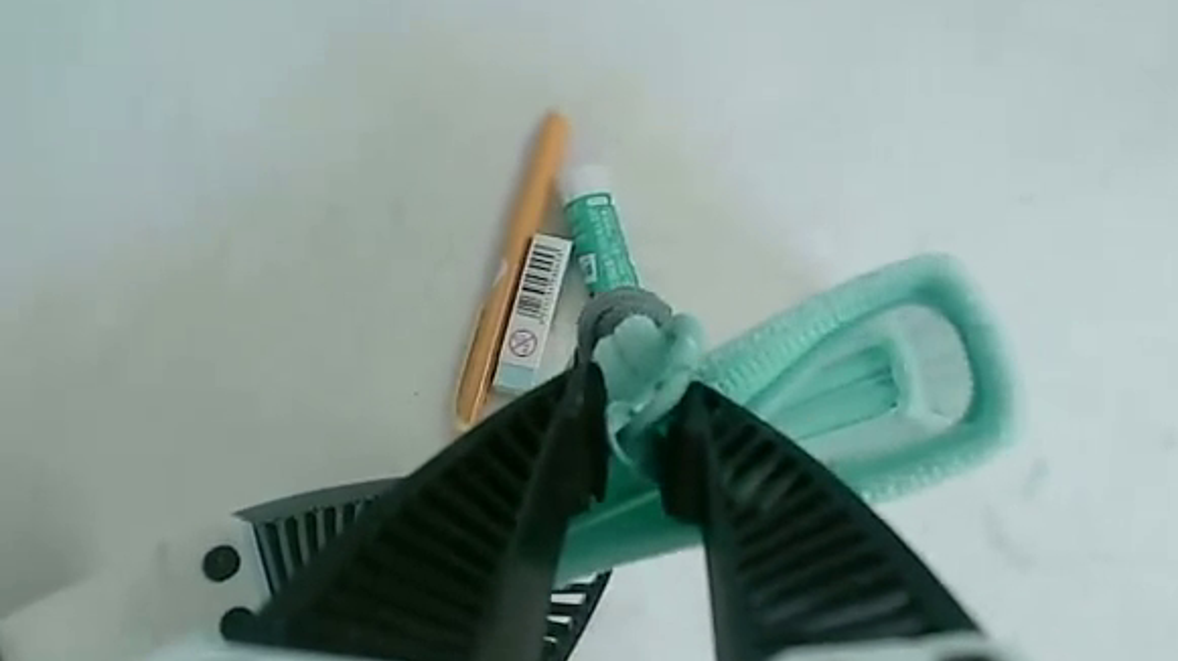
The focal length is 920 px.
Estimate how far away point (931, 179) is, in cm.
36.9
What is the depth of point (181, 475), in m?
0.33
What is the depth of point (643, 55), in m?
0.38
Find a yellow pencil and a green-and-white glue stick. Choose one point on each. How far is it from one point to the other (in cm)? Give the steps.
Yellow pencil: at (552, 142), depth: about 36.5 cm
Green-and-white glue stick: at (601, 250), depth: about 34.3 cm
Offset across the image: about 4.7 cm
Depth offset = 36.5 - 34.3 = 2.2 cm
Distance = sqrt(offset across the image^2 + depth offset^2) = sqrt(4.7^2 + 2.2^2) = 5.2 cm
